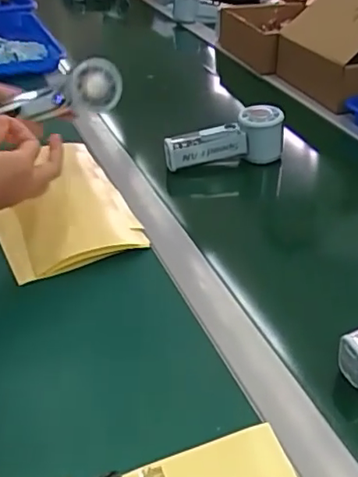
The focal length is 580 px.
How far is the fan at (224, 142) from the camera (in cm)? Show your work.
Opposite edges: (163, 143), (283, 133)
Actual size: about 15.3 cm
Apparent size = sqrt((283 - 163)^2 + (143 - 133)^2) = 120 px
Distance = focal length * actual size / apparent size = 580 * 15.3 / 120 = 74.0 cm
